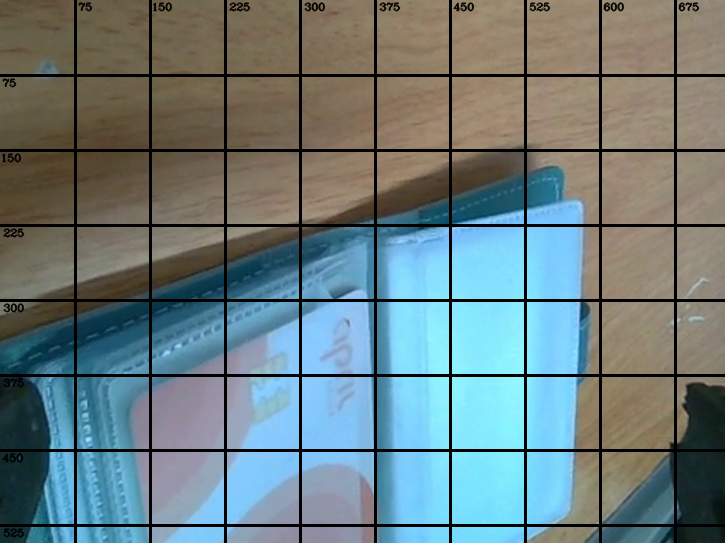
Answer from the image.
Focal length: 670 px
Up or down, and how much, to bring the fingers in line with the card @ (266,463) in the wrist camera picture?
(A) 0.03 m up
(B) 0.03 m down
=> (B)
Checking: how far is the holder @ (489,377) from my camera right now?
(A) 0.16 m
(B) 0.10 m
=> (A)
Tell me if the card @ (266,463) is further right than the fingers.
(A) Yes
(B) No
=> (B)
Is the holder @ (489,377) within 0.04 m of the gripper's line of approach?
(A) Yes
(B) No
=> (B)
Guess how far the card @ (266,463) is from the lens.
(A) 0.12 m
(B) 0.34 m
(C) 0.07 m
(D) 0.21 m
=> (A)
